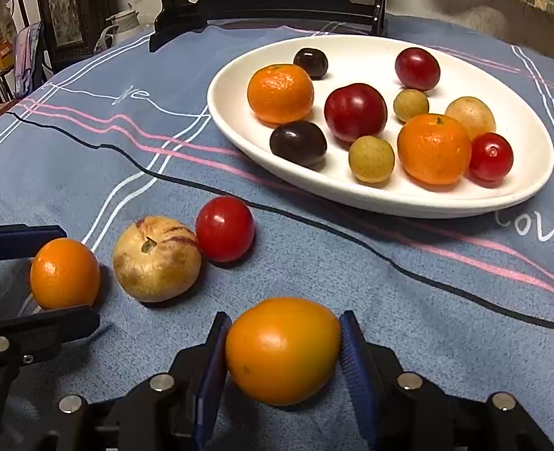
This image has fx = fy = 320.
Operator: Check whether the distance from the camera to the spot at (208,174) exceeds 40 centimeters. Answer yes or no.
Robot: No.
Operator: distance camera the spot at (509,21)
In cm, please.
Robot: Roughly 65 centimeters.
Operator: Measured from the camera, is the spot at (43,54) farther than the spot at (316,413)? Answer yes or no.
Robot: Yes.
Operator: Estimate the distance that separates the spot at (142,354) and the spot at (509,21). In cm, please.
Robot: Roughly 116 centimeters.
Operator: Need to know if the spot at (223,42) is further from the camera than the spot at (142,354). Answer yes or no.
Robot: Yes.
